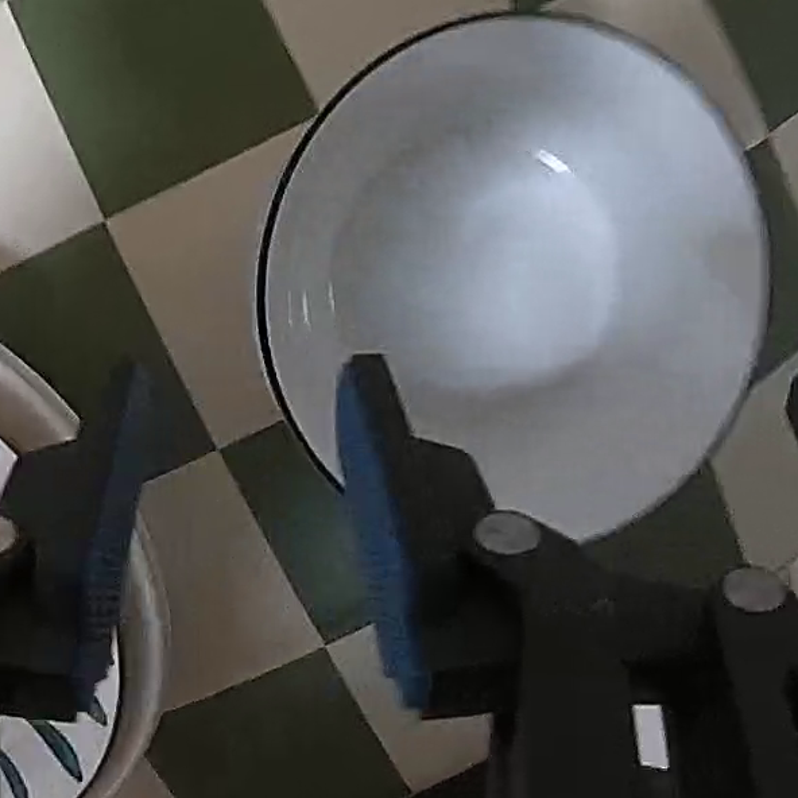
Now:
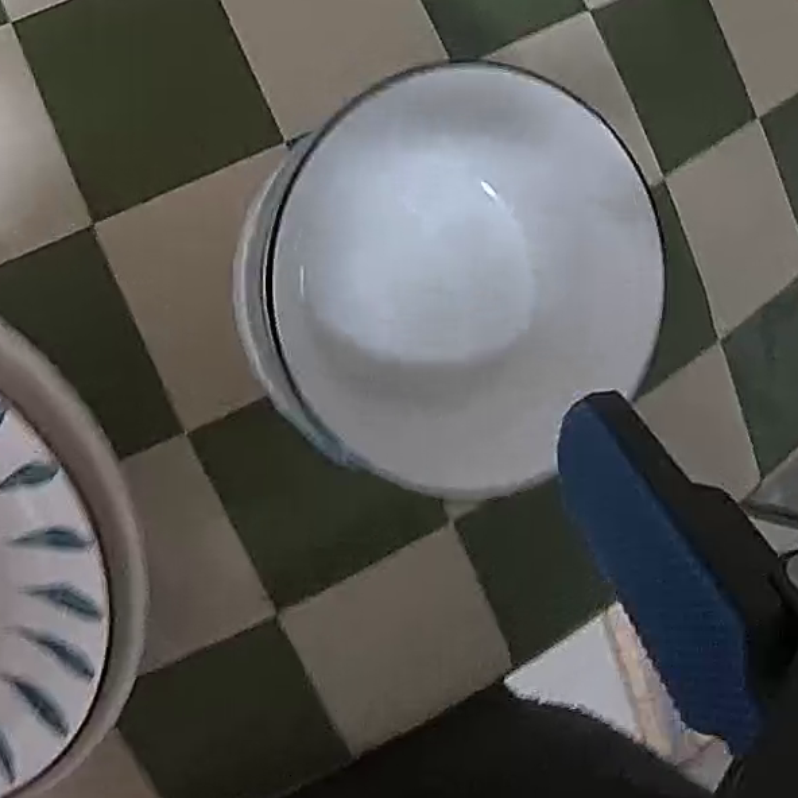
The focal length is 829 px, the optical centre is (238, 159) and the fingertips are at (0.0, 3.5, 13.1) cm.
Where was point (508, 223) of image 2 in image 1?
[580, 200]
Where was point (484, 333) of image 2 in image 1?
[554, 332]
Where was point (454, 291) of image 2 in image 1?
[515, 285]
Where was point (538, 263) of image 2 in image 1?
[617, 246]
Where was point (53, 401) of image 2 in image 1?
[46, 428]
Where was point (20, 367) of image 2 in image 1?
[11, 391]
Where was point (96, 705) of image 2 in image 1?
[116, 741]
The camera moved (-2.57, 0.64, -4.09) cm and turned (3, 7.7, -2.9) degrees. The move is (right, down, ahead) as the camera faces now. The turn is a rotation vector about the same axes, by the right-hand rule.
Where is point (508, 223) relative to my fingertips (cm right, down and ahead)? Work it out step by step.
In image 1: (580, 200)
Lens distortion: too large to triangulate
Depth by eye ~ 25.9 cm
Right of the camera ~ 8.8 cm
Down from the camera ~ 2.1 cm
From the fingertips = (right, down, depth) - fingertips = (8.8, 2.1, 25.9) - (0.0, 3.5, 13.1) = (8.8, -1.4, 12.8) cm
If I closed now, would that point be between the fingertips? no
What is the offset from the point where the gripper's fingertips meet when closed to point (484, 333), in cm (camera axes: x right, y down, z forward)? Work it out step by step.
In image 1: (554, 332)
Lens distortion: too large to triangulate
Depth by eye ~ 25.6 cm
Right of the camera ~ 8.0 cm
Down from the camera ~ 5.6 cm
From the fingertips = (right, down, depth) - fingertips = (8.0, 5.6, 25.6) - (0.0, 3.5, 13.1) = (8.0, 2.1, 12.5) cm
If I closed now, would that point be between the fingertips? no
